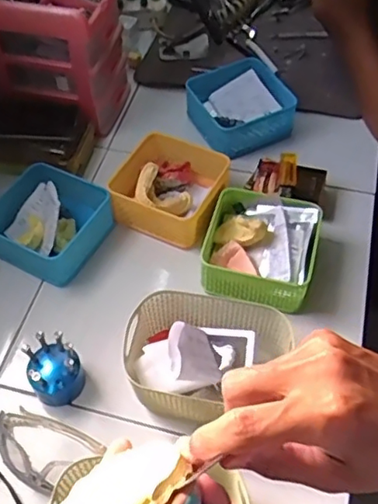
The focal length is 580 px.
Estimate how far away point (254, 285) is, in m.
0.70
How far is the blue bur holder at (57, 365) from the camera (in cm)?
64.8
